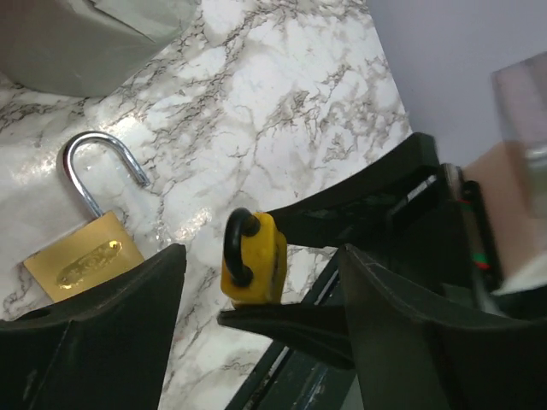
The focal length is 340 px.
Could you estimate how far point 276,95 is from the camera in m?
0.424

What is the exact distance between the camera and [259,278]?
15.4 centimetres

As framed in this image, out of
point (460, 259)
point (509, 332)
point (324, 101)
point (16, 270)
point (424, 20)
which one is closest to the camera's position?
point (509, 332)

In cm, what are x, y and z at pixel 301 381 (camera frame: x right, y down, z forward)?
(3.1, 20.8, 40.1)

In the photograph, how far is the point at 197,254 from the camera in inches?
12.61

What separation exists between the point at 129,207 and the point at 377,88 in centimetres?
51.9

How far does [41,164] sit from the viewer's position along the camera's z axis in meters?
0.238

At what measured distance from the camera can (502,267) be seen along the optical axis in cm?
12.8

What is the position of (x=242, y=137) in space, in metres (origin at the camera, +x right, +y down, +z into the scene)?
(-0.038, -0.080, 0.376)

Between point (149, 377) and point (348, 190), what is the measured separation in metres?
0.119

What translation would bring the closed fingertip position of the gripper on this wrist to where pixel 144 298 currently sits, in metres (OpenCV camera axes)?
(-0.034, 0.009, -0.047)

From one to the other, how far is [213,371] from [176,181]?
0.607 feet

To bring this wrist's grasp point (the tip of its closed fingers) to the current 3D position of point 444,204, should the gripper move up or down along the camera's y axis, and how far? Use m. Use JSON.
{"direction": "up", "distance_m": 0.021}

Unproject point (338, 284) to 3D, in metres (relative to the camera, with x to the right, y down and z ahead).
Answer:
(0.088, 0.106, 0.475)

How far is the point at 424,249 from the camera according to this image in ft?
0.503

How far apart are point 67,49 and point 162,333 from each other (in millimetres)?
173

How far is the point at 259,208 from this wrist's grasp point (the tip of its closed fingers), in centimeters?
23.5

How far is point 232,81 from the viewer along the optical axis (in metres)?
0.374

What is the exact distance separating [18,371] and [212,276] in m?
0.278

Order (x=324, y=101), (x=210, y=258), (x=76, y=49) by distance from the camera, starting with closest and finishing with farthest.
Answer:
(x=76, y=49) → (x=210, y=258) → (x=324, y=101)

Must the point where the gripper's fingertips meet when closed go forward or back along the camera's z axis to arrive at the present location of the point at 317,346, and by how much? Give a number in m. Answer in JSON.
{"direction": "forward", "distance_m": 0.021}

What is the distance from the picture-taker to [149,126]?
0.984ft

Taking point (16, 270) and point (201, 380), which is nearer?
point (16, 270)

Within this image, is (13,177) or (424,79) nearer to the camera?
(13,177)

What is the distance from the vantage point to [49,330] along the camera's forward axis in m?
0.061

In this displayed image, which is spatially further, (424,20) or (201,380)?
(424,20)

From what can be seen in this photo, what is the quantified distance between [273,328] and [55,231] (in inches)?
7.15
